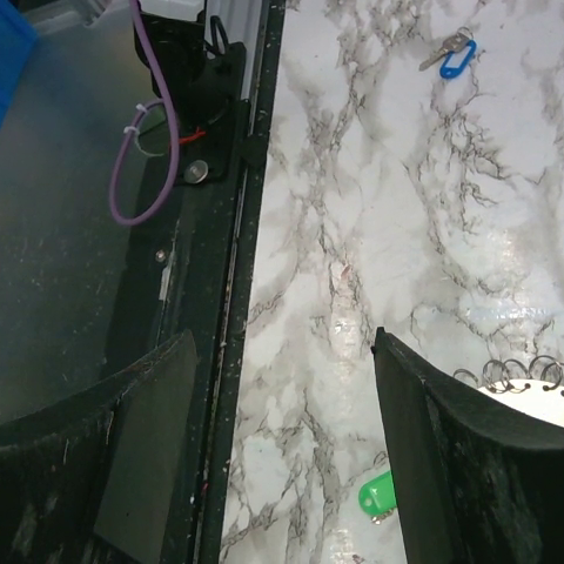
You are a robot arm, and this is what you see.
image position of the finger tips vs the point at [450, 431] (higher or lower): Higher
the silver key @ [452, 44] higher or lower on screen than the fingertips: Higher
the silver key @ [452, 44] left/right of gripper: Right
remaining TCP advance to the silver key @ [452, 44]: 0.40 m
